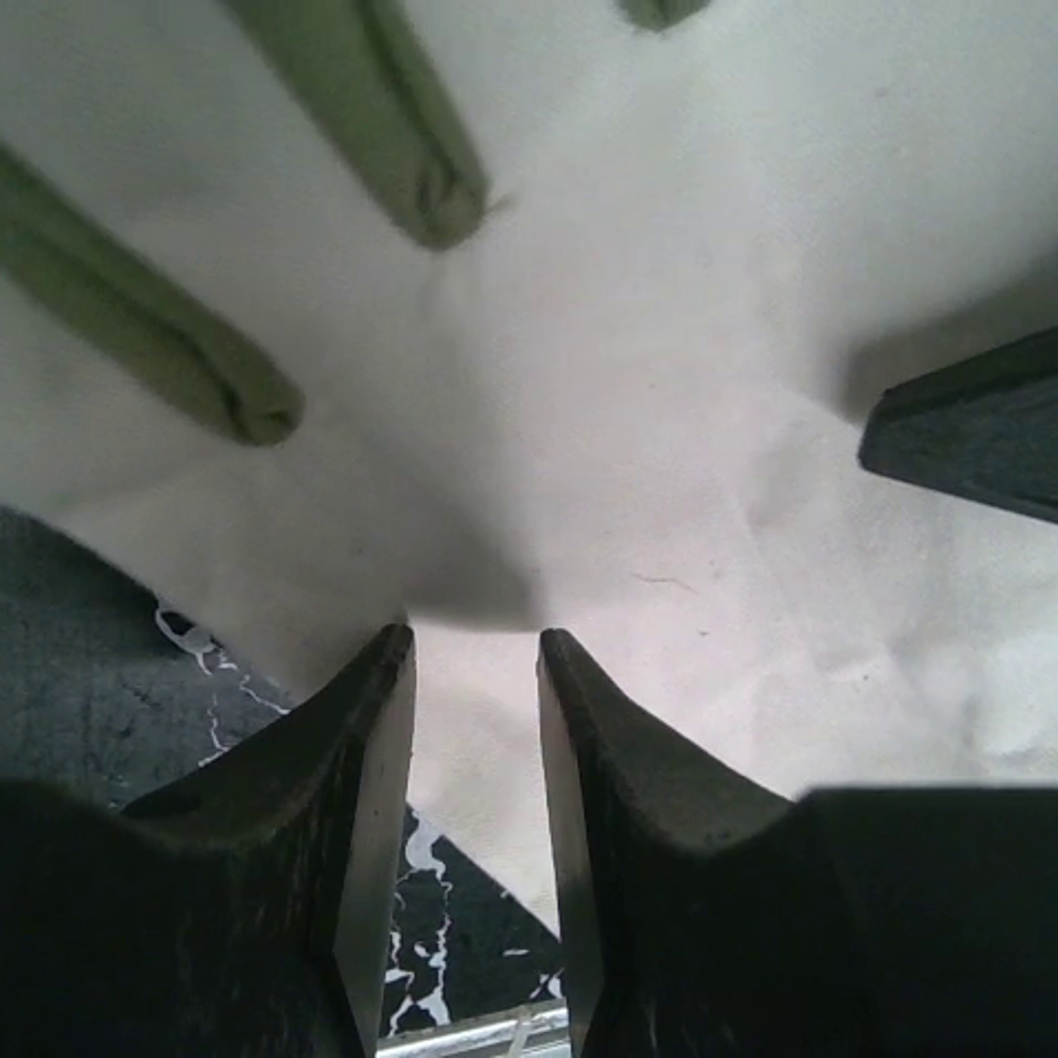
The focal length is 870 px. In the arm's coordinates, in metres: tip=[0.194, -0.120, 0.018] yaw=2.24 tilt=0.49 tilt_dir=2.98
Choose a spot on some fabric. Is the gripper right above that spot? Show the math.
Fabric: at (772, 208)
Spot straight below the gripper: (465, 629)
Gap right in the image: about 0.042 m
Gap up in the image: about 0.070 m
Image right, in the arm's axes = (cos(yaw), sin(yaw)) = (cos(2.24), sin(2.24)) = (-0.620, 0.784)
Image up, in the arm's axes = (-sin(yaw), cos(yaw)) = (-0.784, -0.620)
Move = gap right * image right + gap up * image up = 0.042 * (-0.620, 0.784) + 0.070 * (-0.784, -0.620) = (-0.081, -0.010) m
Goal = tip + move = (0.194, -0.120) + (-0.081, -0.010) = (0.113, -0.130) m
Length of the move = sqrt((-0.081)^2 + (-0.010)^2) = 0.082 m
Lined up (within 0.02 m)? 0.082 >= 0.02, so no
